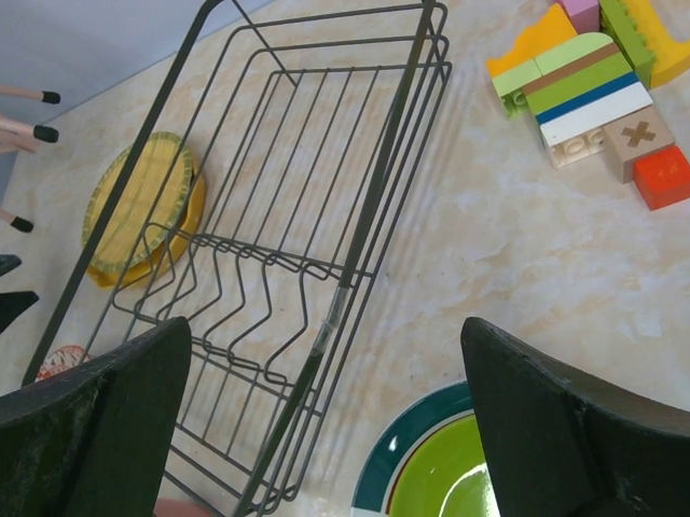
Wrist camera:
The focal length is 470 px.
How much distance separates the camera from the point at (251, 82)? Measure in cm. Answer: approximately 55.7 centimetres
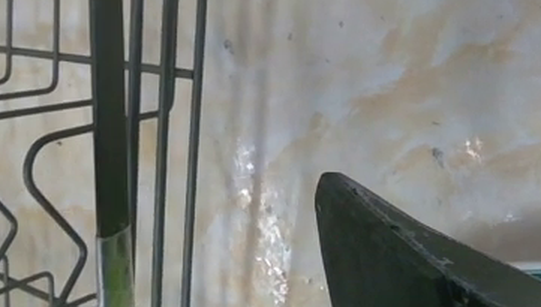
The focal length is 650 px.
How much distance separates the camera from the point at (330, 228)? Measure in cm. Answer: approximately 14.1 centimetres
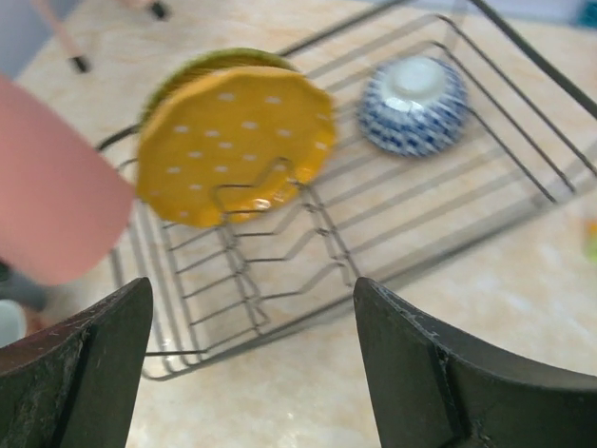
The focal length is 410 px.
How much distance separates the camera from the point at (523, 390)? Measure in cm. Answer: approximately 5.7 centimetres
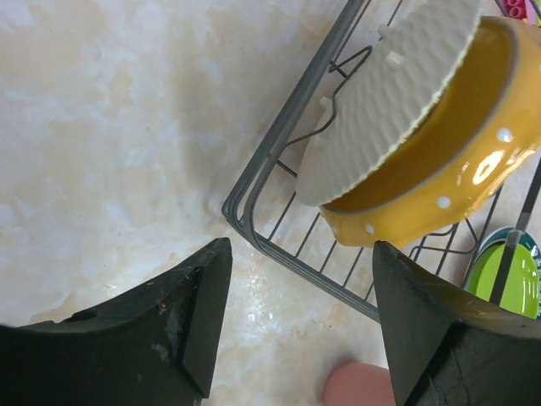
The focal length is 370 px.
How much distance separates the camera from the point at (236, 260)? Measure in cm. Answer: approximately 31.5 centimetres
